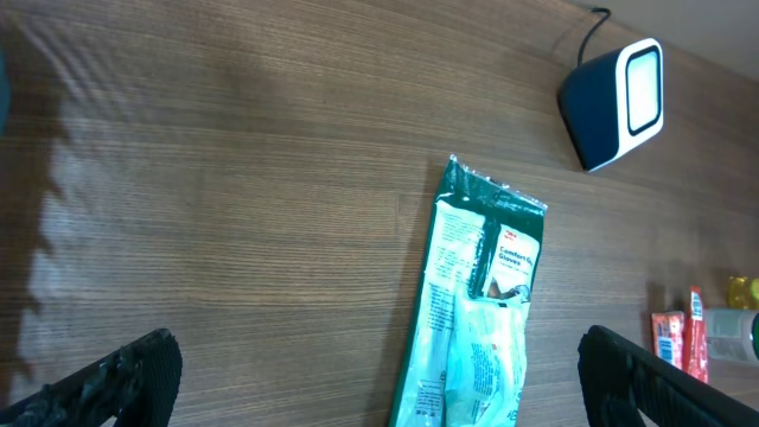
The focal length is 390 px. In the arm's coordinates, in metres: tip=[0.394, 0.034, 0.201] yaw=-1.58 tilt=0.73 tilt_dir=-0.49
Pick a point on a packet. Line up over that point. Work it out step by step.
Packet: at (465, 359)
Going straight down, the gripper lands at: (269, 304)
Error right in the image ≈ 0.155 m
Error up in the image ≈ -0.045 m
Image right, in the arm's axes = (cos(yaw), sin(yaw)) = (cos(-1.58), sin(-1.58)) = (-0.009, -1.000)
Image up, in the arm's axes = (-sin(yaw), cos(yaw)) = (1.000, -0.009)
Move = error right × image right + error up × image up = 0.155 × (-0.009, -1.000) + (-0.045) × (1.000, -0.009) = (-0.046, -0.155) m
Goal = tip + move = (0.394, 0.034) + (-0.046, -0.155) = (0.348, -0.121) m
Length of the move = √((-0.046)² + (-0.155)²) = 0.162 m
Lined up before the move (within 0.02 m)? 0.162 ≥ 0.02, so no
